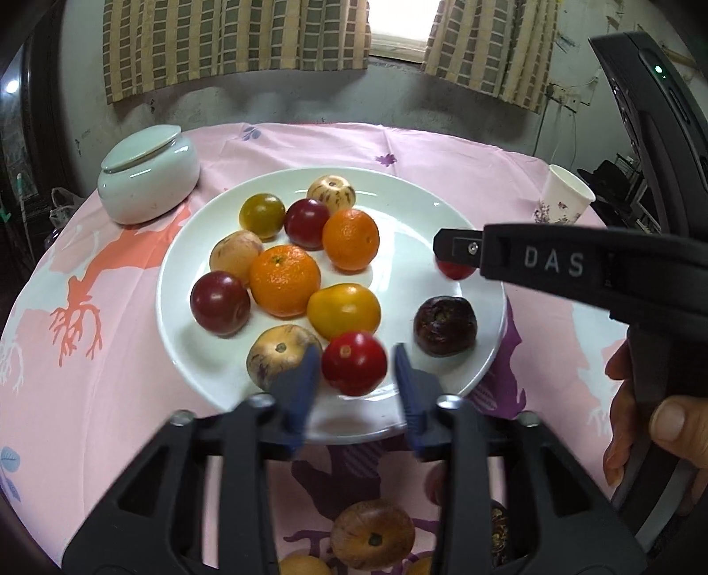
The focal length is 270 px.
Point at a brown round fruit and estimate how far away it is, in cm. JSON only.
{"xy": [278, 350], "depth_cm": 12.8}
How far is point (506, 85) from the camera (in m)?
0.554
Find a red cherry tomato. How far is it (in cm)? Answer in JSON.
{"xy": [355, 364], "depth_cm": 11.7}
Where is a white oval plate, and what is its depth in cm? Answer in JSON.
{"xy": [404, 276], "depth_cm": 21.3}
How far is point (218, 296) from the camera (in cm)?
14.2
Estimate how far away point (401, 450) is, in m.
0.131
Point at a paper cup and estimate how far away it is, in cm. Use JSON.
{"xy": [566, 196], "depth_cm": 23.0}
